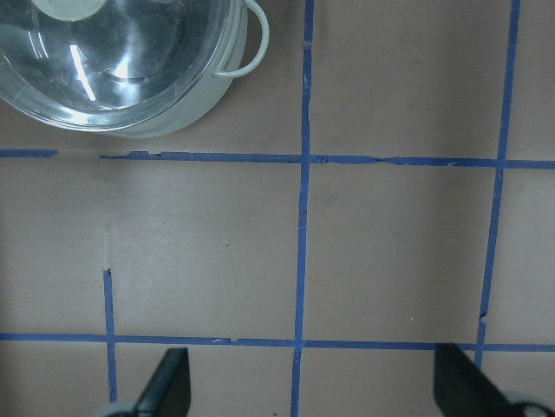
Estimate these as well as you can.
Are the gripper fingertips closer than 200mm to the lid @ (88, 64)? no
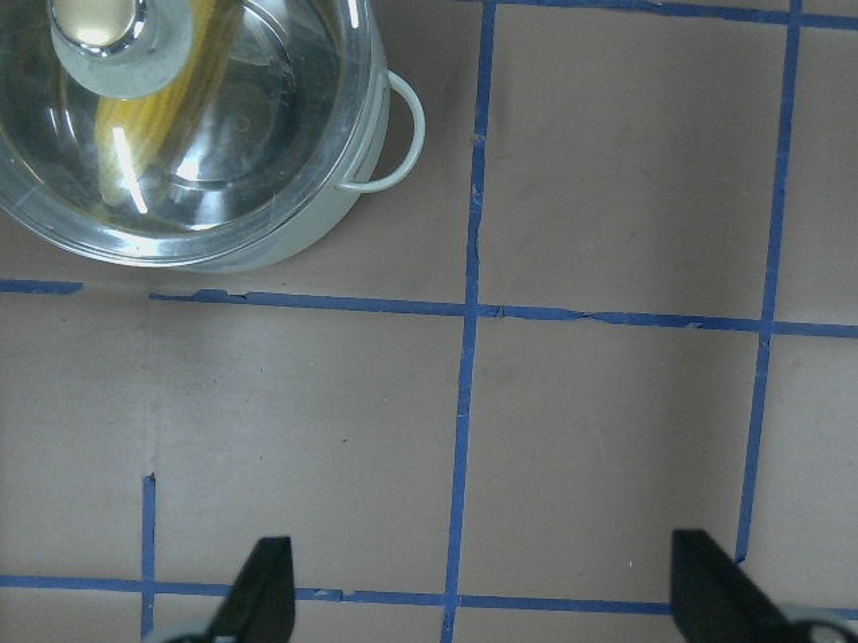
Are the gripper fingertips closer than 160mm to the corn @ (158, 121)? no
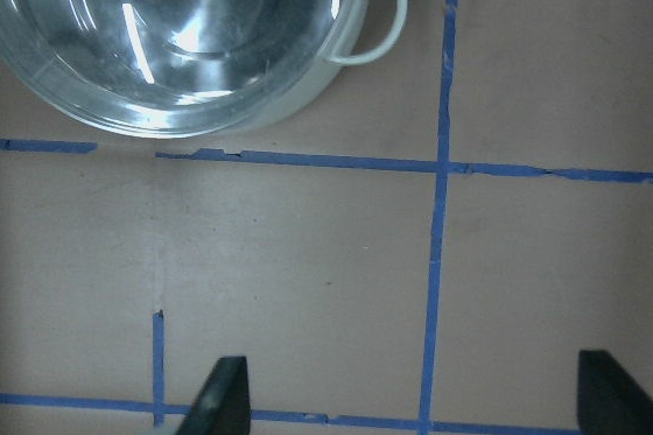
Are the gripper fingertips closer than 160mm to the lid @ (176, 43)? no
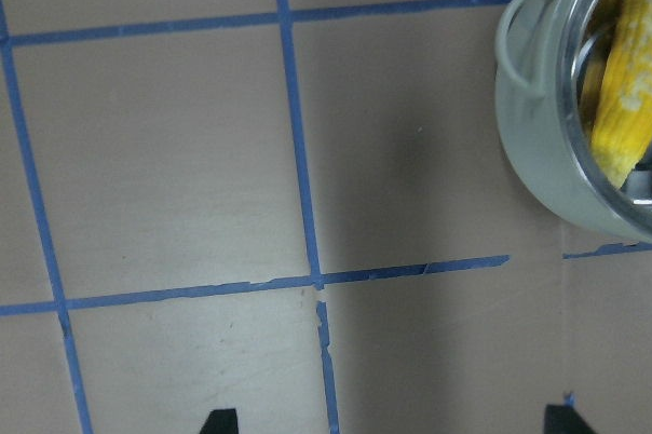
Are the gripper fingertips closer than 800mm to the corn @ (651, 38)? yes
